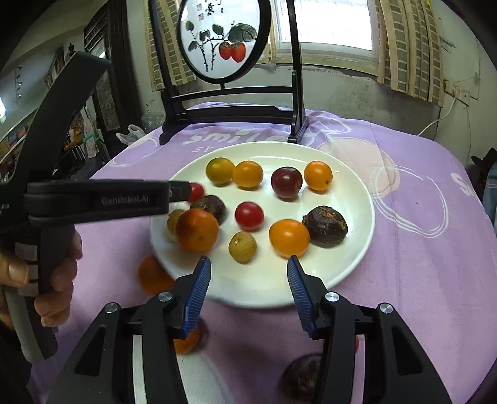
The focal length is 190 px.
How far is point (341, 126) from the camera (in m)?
0.370
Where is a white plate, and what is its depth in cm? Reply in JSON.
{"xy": [256, 284], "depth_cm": 16.2}
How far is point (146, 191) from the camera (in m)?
0.094
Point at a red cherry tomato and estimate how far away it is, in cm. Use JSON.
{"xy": [249, 215], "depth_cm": 18.9}
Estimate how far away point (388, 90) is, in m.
0.589
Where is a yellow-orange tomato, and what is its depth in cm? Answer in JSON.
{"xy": [289, 236], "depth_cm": 15.7}
